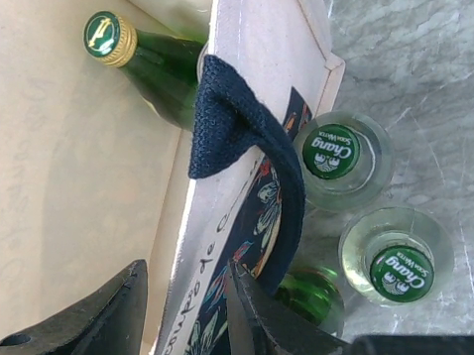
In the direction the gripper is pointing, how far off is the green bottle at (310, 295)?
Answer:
Looks like 6.0 cm.
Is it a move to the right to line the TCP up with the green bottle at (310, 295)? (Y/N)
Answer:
Y.
